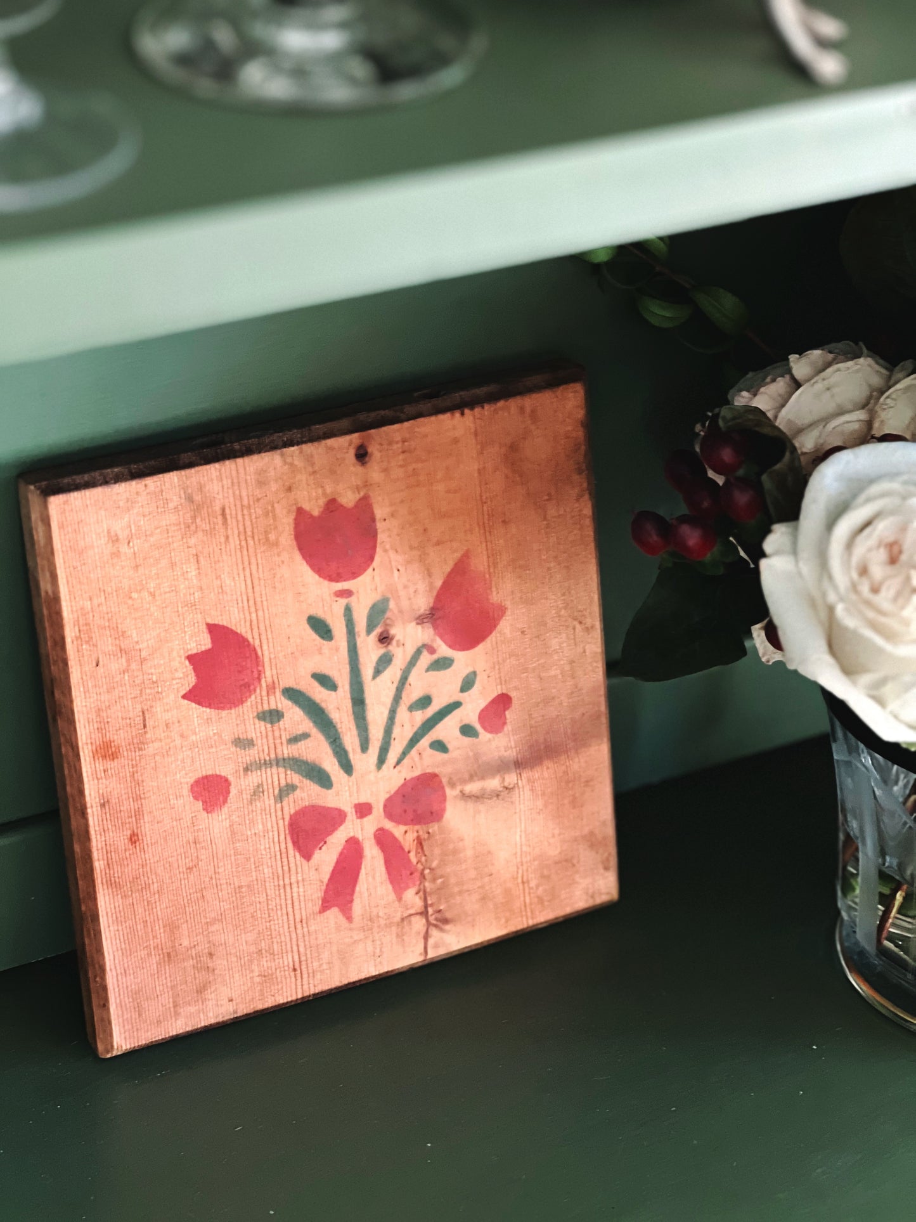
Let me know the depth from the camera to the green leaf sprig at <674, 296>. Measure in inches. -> It's 27 in away.
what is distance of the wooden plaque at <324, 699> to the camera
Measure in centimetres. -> Maybe 66 cm.
